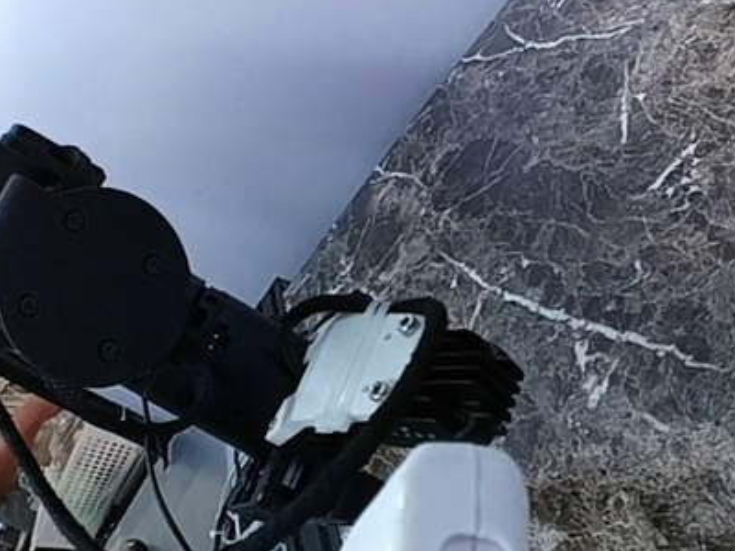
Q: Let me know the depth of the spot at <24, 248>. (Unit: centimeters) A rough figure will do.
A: 16 centimeters.
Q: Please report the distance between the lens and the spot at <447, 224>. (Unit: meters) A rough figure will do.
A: 0.51 meters.
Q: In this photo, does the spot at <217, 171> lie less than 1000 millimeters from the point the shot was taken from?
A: Yes.
